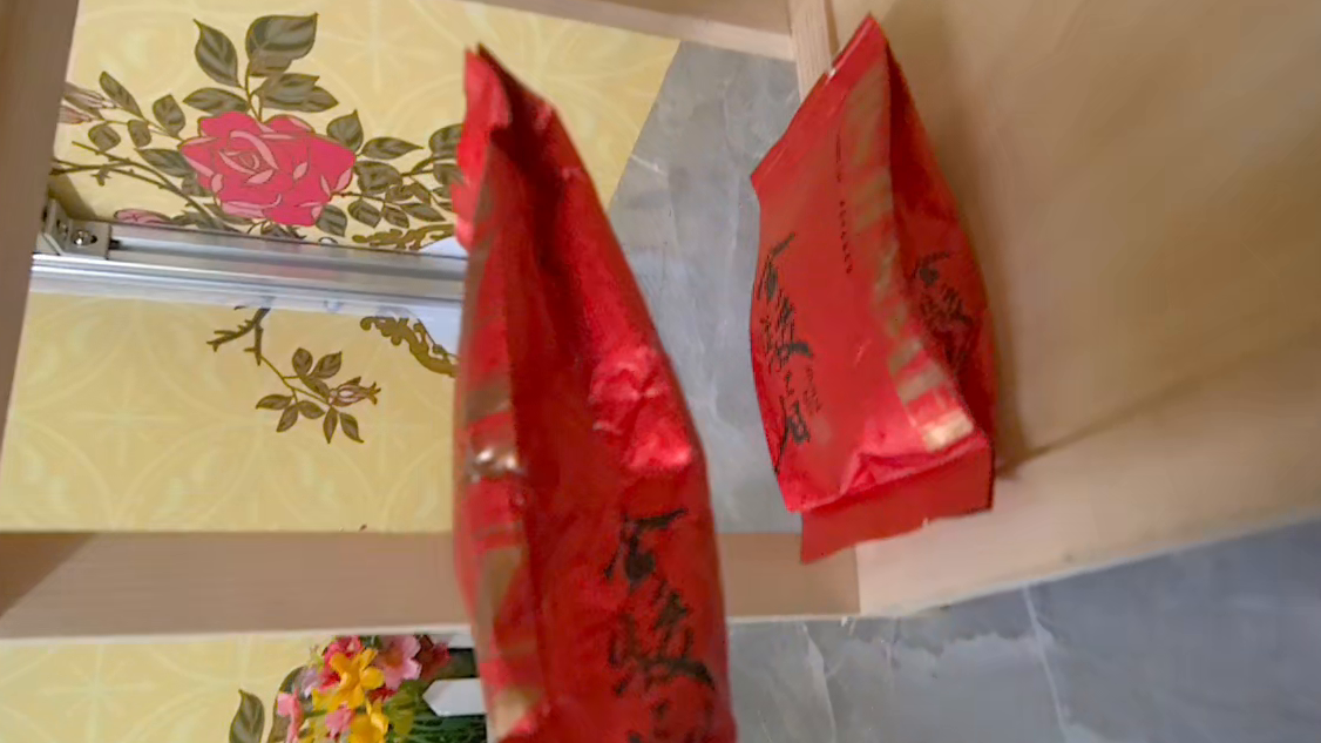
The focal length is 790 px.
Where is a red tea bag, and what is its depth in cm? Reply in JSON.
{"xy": [872, 336], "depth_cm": 16.3}
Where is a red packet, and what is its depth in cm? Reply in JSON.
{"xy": [582, 502], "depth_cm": 9.3}
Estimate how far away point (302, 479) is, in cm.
62.6
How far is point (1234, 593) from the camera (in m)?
0.134
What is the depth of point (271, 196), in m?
0.581
